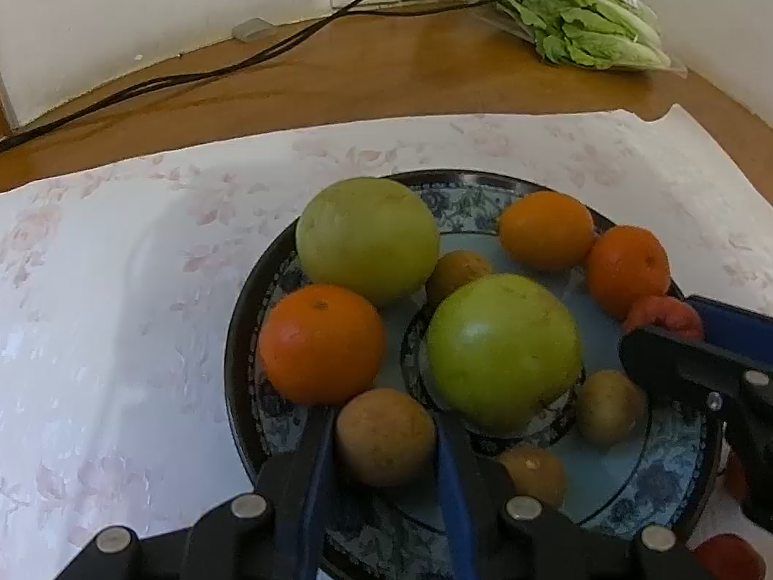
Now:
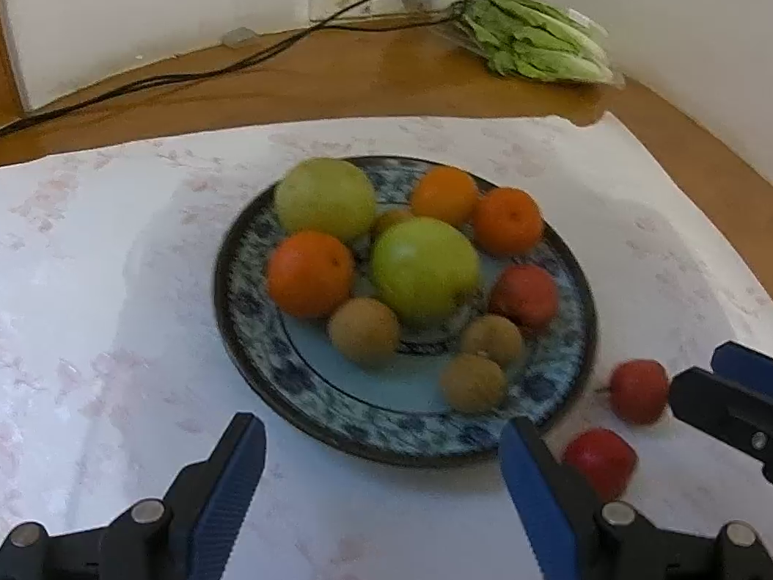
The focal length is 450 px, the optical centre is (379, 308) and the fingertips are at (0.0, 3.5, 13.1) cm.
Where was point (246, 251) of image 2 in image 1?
[269, 316]
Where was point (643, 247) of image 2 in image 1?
[740, 272]
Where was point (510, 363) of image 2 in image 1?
[614, 449]
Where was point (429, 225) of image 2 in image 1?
[510, 288]
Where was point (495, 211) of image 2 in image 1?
[621, 255]
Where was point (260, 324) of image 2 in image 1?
[295, 428]
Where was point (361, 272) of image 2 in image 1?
[411, 347]
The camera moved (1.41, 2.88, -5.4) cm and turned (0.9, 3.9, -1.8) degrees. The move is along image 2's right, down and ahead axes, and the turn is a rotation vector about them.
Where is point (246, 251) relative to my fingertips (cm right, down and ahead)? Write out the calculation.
Match in image 1: (269, 316)
Lens distortion: small
Corrected for the turn = (269, 316) rotated by (-0.9, -3.9, 1.8) degrees = (236, 319)
Shift in y = 319 - 251 = 68 px
Pixels from centre = 319 - 308 = 11 px
Depth = (focal length * move down - pixels from centre * move ahead) / shift = (450 * 2.88 - 11 * (-5.4)) / 68 = (1296 - (-59.4)) / 68 = 1355.4 / 68 = 19.9 cm
Right of the camera: about -6.2 cm
Down from the camera: about -2.6 cm
Offset = (right, down, depth) - fingertips = (-6.2, -2.6, 19.9) - (0.0, 3.5, 13.1) = (-6.2, -6.1, 6.8) cm
Is that point where the fingertips would close? no
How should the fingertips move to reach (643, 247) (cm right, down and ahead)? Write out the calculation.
Match in image 1: (740, 272)
Lens distortion: too large to triangulate
Depth by eye: about 25.6 cm
Right of the camera: about 17.3 cm
Down from the camera: about -4.0 cm
Offset = (right, down, depth) - fingertips = (17.3, -4.0, 25.6) - (0.0, 3.5, 13.1) = (17.3, -7.5, 12.5) cm
Is that point where the fingertips would close? no
